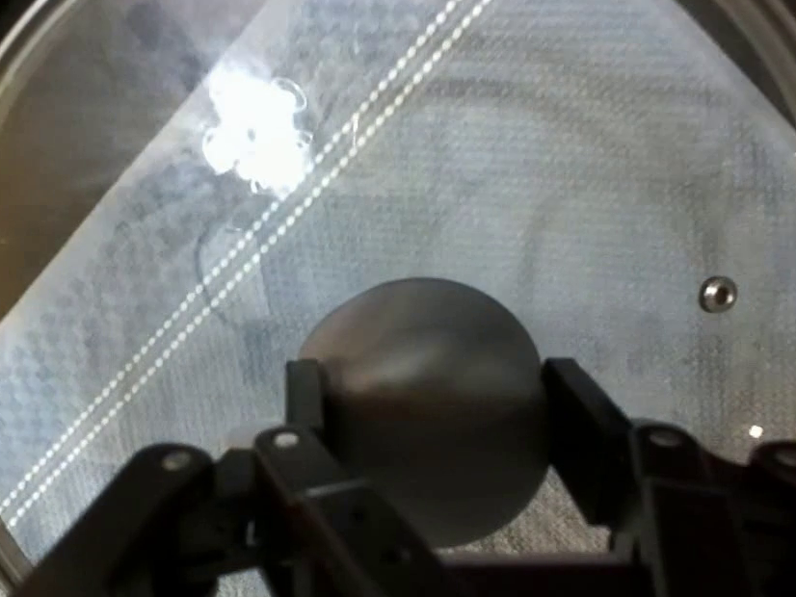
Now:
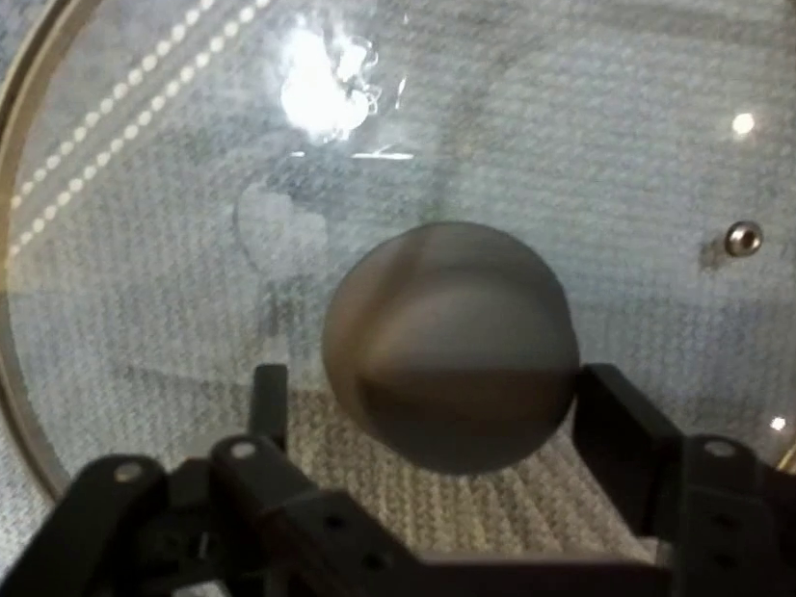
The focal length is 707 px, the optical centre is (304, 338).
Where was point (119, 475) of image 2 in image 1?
on the gripper
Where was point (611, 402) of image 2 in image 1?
on the gripper
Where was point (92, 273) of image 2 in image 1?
[191, 391]
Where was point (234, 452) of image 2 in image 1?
on the gripper
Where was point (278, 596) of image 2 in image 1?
on the gripper
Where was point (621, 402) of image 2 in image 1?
on the gripper
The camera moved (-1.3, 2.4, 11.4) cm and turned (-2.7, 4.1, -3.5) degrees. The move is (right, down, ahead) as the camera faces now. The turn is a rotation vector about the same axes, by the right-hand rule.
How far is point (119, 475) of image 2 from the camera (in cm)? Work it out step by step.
Match in image 1: it moves with the camera, so can't triangulate
Depth by eye ≈ 11.2 cm
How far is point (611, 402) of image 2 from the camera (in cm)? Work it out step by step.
Match in image 1: it moves with the camera, so can't triangulate
Depth by eye ≈ 14.7 cm
